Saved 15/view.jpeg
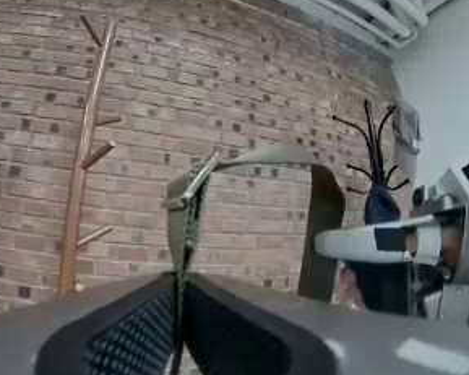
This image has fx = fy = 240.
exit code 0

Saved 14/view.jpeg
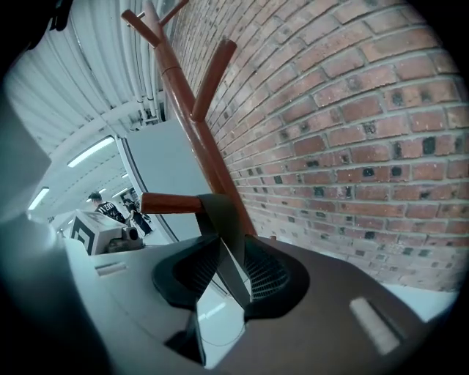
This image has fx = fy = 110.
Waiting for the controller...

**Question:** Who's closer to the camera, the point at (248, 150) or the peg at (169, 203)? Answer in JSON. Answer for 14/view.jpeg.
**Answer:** {"estimate": "peg at (169, 203)"}

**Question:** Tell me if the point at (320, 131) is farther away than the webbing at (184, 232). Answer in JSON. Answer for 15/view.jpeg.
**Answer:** {"estimate": true}

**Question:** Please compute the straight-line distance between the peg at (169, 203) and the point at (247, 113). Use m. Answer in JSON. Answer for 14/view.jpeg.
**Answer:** {"estimate_m": 0.485}

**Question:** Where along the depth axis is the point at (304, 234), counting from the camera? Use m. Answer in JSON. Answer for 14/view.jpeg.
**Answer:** {"estimate_m": 0.496}

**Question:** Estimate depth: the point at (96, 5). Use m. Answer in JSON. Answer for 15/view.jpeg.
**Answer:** {"estimate_m": 0.770}

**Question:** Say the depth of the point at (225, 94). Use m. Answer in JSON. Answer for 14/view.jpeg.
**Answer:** {"estimate_m": 0.465}

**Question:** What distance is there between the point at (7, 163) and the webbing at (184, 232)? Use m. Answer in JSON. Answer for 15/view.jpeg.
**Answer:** {"estimate_m": 0.883}

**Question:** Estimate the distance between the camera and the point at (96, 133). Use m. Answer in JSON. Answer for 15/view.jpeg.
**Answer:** {"estimate_m": 0.749}

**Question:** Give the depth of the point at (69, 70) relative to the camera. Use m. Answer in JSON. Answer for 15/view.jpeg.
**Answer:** {"estimate_m": 0.711}

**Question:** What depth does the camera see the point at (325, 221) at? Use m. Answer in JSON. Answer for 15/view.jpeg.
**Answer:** {"estimate_m": 0.224}

